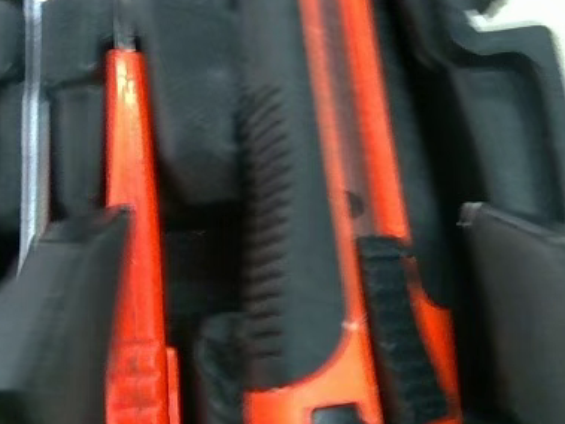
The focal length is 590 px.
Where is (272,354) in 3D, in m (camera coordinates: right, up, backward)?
(-0.002, -0.023, -0.094)

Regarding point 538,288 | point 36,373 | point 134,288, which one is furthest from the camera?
point 134,288

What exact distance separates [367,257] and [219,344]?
3.2 cm

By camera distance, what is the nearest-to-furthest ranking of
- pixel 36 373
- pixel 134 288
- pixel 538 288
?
pixel 36 373
pixel 538 288
pixel 134 288

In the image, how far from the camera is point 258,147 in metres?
0.105

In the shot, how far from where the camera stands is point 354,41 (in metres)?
0.113

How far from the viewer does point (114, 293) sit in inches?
3.81

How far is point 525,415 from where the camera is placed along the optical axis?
87mm

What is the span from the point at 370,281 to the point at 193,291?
38mm

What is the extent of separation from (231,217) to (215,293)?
0.016 m

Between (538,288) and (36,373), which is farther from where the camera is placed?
(538,288)

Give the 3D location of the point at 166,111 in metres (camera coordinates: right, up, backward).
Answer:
(-0.023, 0.020, -0.115)

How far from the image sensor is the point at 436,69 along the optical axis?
11.1cm

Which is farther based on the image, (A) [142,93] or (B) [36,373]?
(A) [142,93]

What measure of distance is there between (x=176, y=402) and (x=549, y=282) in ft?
0.214

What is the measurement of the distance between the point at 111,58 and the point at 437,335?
0.083 metres

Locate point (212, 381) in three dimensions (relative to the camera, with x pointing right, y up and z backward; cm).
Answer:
(-1.3, -3.1, -10.6)

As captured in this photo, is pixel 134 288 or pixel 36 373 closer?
pixel 36 373

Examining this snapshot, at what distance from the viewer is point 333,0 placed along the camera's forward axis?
113 millimetres

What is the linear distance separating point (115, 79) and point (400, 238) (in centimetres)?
6.5

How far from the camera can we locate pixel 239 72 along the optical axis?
115 millimetres

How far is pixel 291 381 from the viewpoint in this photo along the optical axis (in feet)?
0.298

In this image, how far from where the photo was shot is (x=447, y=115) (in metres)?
0.111
